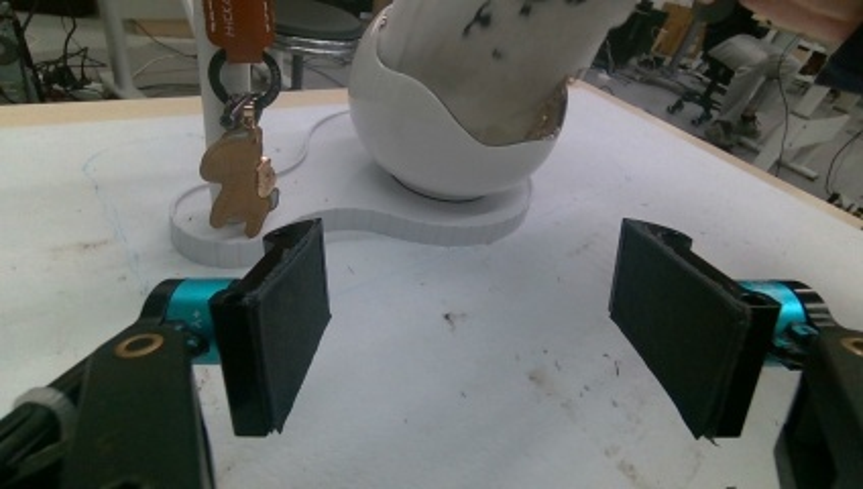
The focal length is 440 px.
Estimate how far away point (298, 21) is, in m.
1.012
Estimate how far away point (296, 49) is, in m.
1.005
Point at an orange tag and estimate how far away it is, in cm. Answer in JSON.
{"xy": [249, 31], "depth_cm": 16.9}
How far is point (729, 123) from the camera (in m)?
2.968
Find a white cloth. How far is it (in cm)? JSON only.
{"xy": [756, 60], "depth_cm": 275.8}
